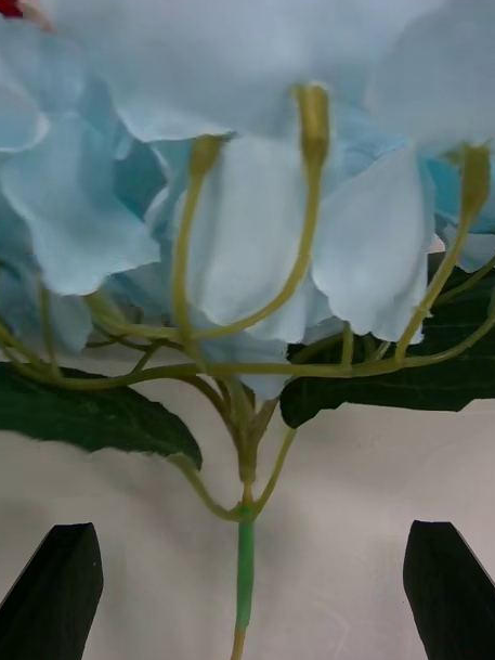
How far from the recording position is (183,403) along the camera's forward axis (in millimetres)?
130

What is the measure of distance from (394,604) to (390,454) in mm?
46

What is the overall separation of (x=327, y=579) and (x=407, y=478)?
39 mm

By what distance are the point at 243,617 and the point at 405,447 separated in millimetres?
70

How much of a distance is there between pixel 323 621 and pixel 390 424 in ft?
0.21

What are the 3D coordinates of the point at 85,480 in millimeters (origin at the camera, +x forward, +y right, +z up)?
(122, -47, -43)

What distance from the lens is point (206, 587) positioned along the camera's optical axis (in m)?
0.12

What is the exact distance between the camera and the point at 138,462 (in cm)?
12.4

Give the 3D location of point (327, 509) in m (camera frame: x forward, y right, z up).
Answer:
(0.131, 0.025, -0.055)

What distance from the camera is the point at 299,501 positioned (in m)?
0.13

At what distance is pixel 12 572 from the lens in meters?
0.12

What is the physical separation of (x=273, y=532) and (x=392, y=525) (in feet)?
0.12

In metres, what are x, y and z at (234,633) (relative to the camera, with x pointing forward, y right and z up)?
(0.125, -0.004, -0.089)

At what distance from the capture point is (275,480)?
0.422 feet

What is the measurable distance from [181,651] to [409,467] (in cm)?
8.7

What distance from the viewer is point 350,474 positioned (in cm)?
13.2

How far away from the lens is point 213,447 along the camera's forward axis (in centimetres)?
12.8

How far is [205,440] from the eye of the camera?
128 millimetres
